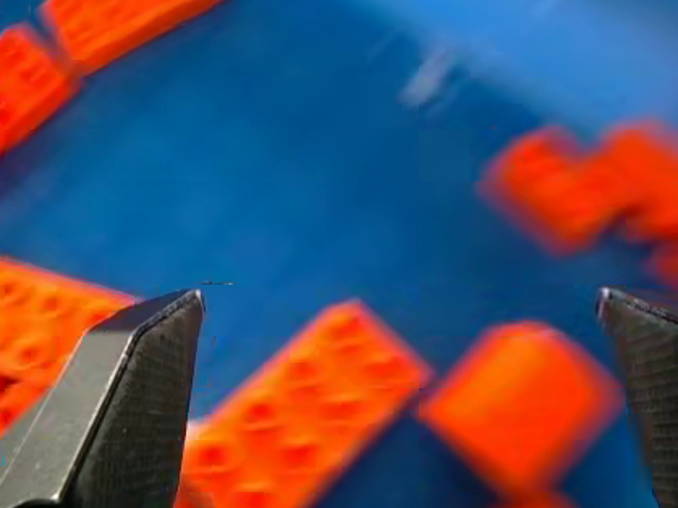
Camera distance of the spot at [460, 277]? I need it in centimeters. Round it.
18cm.
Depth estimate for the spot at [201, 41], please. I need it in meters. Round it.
0.21m.
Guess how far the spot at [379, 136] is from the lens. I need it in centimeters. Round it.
19cm.
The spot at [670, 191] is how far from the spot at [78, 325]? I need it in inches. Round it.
6in.
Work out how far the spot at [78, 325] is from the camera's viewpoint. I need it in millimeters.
172mm.
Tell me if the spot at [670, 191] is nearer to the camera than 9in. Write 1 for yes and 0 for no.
1
